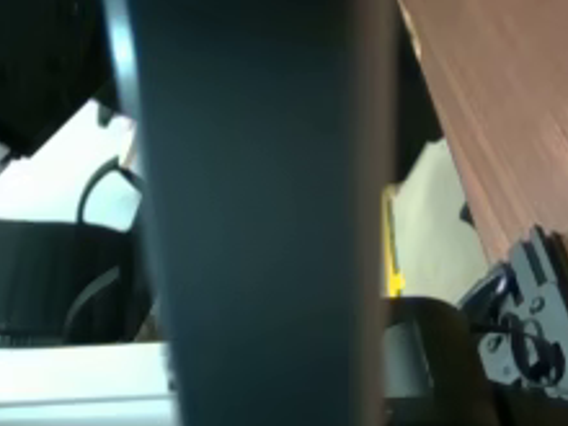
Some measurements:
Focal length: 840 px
Q1. Guess how far the spot at pixel (19,231) is from the lens. Use a full sentence.
A1. Along the camera's viewing axis, the spot at pixel (19,231) is 286.2 cm out.

Q2. what's the real distance the spot at pixel (76,99) to the spot at pixel (27,241)
Use a full sentence.
A2. The straight-line distance between the spot at pixel (76,99) and the spot at pixel (27,241) is 274.3 cm.

Q3. Distance of the spot at pixel (466,174) from the lens? Use a full sentence.
A3. The spot at pixel (466,174) appears at a camera distance of 62.4 cm.

Q4. Compute the depth of the spot at pixel (27,241) in camera coordinates. Use a full sentence.
A4. The z-distance from the camera to the spot at pixel (27,241) is 282.2 cm.

